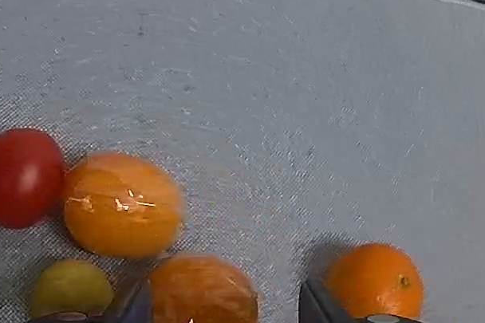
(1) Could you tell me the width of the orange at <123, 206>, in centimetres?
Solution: 4.0 cm
